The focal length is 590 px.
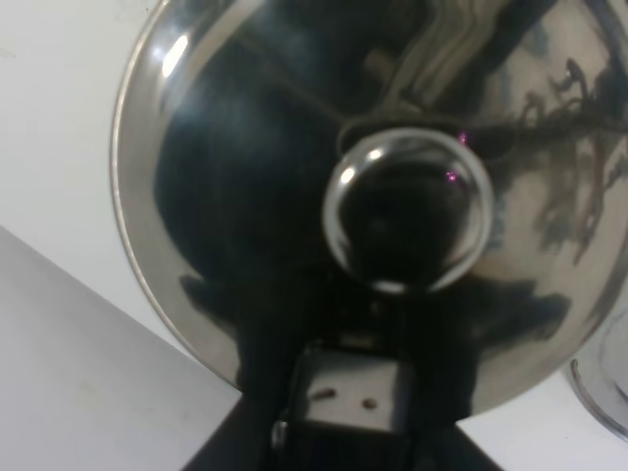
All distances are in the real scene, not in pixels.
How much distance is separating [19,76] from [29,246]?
0.147m

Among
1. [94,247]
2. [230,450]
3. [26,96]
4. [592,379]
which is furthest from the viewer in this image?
[94,247]

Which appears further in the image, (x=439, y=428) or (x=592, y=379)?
(x=592, y=379)

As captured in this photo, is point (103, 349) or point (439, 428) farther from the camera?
point (103, 349)

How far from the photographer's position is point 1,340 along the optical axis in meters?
0.373

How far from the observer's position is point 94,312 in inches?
15.42

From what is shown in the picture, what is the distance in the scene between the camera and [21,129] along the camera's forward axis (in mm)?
312

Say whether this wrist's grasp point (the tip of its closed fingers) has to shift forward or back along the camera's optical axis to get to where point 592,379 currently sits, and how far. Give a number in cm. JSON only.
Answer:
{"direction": "forward", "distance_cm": 11.3}

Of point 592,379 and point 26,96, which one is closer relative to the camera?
point 592,379

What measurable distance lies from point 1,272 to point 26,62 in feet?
0.572

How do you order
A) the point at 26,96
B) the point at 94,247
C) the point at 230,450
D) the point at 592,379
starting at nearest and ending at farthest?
the point at 230,450 < the point at 592,379 < the point at 26,96 < the point at 94,247

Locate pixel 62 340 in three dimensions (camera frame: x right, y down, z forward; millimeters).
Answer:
(-164, 64, 382)

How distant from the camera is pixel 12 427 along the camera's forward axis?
347 millimetres

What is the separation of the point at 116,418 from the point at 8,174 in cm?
15.7

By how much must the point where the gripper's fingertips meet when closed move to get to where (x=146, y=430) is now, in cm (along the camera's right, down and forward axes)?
(-10.9, 8.6, 24.2)

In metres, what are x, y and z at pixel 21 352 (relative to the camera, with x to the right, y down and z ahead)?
(-0.185, 0.070, 0.372)

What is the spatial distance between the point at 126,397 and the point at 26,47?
21.1cm

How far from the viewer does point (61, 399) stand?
14.28 inches

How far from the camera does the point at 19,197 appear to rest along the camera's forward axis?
0.353 meters

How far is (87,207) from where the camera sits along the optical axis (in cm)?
32.8

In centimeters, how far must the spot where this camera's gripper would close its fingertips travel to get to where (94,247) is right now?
26.3

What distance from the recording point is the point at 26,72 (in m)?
0.284

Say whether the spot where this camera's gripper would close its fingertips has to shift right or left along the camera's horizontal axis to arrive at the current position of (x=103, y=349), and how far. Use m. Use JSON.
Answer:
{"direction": "left", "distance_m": 0.142}

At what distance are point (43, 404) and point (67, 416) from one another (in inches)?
0.62

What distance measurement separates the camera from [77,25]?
0.252 meters

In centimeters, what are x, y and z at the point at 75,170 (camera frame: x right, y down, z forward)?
(-12.8, -3.6, 31.3)

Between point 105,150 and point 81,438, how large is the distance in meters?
0.175
